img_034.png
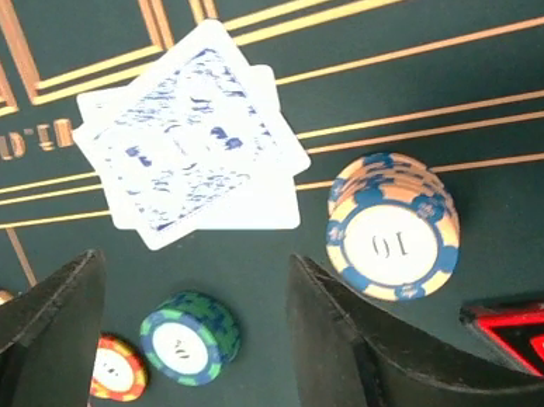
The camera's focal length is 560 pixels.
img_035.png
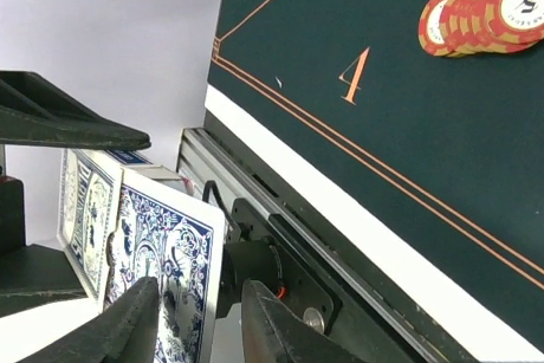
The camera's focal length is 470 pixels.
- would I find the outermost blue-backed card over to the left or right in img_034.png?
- left
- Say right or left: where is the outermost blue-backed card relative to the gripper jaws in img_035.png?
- left
